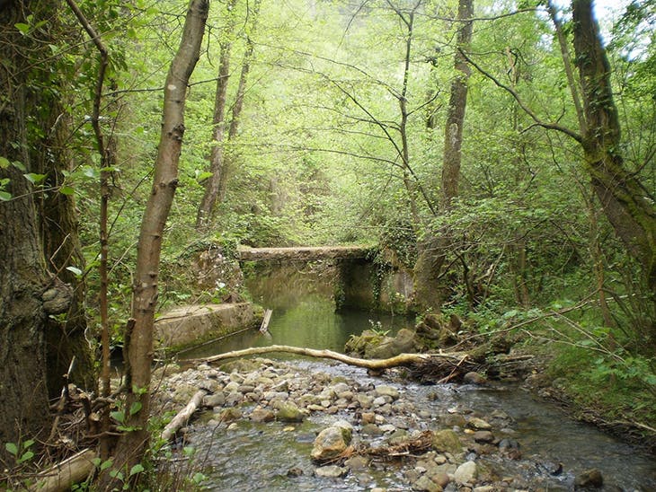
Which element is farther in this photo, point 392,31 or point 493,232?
point 392,31

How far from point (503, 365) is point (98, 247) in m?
5.57

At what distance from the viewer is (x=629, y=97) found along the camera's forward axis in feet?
13.6

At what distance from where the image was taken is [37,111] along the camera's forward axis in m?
2.76

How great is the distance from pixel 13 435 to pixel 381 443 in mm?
2956

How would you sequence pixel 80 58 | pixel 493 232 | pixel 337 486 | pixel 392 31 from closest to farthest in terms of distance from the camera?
pixel 80 58 → pixel 337 486 → pixel 493 232 → pixel 392 31

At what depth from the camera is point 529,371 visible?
610 centimetres

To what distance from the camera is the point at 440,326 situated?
7.25 m

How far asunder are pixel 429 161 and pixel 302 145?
9.71 feet

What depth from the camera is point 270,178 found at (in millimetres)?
18422

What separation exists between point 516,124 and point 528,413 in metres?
5.18

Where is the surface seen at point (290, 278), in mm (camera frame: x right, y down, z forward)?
(-1727, 1519, 19859)

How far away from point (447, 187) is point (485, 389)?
4093mm

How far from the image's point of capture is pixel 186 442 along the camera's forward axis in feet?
13.0

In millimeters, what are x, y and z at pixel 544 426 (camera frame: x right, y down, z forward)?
(2229, 1867, 4422)

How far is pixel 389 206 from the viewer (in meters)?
11.6

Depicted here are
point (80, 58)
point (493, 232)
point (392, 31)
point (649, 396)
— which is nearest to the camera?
point (80, 58)

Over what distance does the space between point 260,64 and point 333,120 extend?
11.7 ft

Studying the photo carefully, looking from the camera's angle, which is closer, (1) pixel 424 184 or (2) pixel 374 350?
(2) pixel 374 350

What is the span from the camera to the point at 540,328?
6.78 meters

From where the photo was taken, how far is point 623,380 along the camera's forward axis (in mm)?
4430

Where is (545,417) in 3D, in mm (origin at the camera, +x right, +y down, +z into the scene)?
(2368, 1868, 4680)

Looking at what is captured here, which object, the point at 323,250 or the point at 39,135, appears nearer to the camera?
the point at 39,135
